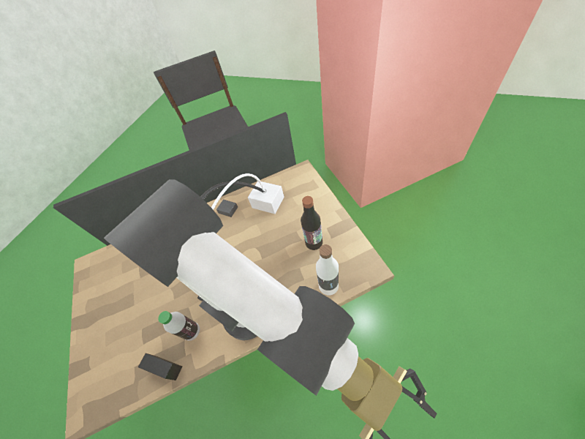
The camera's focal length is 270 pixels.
depth reading for the bottle at (327, 271) (m)	0.693
depth of the box at (160, 366) (m)	0.714
farther from viewpoint pixel (310, 271) vs pixel (115, 220)	pixel (115, 220)
the box at (160, 366)–the bottle at (327, 271) distance (m)	0.504
pixel (461, 174) depth (m)	1.997
pixel (315, 217) range from camera (m)	0.785
less depth (pixel (469, 212) vs pixel (280, 184))	pixel (280, 184)
